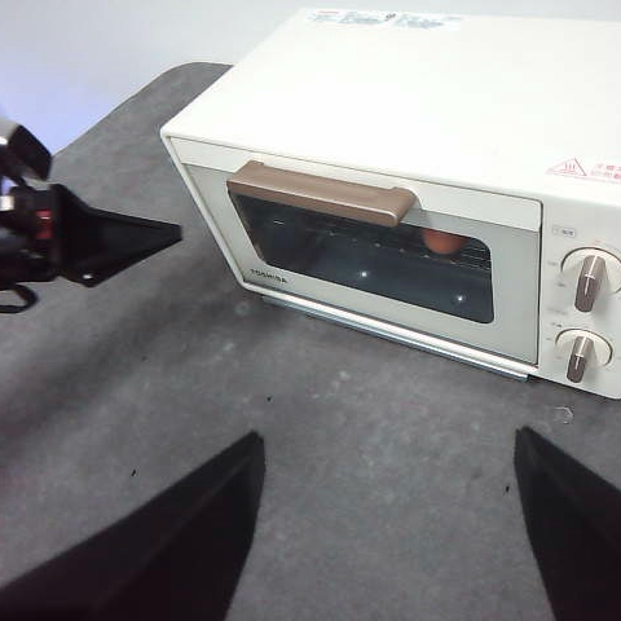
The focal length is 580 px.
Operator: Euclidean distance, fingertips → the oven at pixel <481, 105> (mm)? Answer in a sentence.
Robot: The oven at pixel <481, 105> is located 316 mm from the end effector's fingertips.
